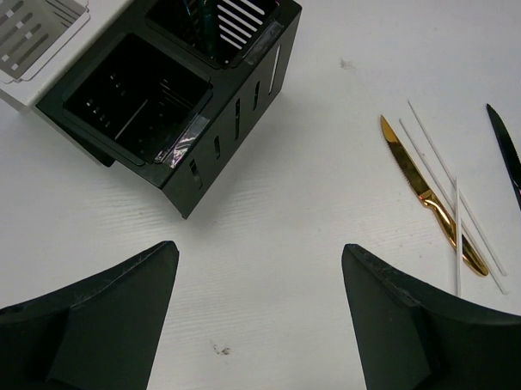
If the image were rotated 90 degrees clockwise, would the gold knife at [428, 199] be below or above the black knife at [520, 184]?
Above
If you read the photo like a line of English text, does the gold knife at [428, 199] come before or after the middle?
After
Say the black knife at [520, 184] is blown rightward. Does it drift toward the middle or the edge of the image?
The edge
